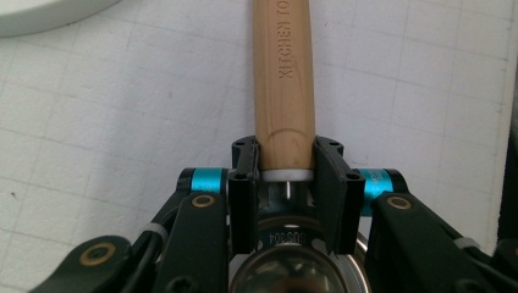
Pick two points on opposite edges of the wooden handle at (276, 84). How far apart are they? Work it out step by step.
Physical size ≈ 1.9 cm
Endpoints: (255, 85), (312, 83)
Size in pixels = √((312 − 255)² + (85 − 83)²) = 57 px
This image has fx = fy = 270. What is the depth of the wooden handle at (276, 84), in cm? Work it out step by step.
Depth = focal length × physical size ÷ size in pixels = 270 × 1.9 ÷ 57 = 9.0 cm
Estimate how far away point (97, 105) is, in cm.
11.2
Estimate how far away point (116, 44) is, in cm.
11.5
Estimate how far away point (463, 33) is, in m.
0.117
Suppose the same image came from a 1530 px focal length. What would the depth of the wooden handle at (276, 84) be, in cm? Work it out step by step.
Depth = focal length × physical size ÷ size in pixels = 1530 × 1.9 ÷ 57 = 51.0 cm
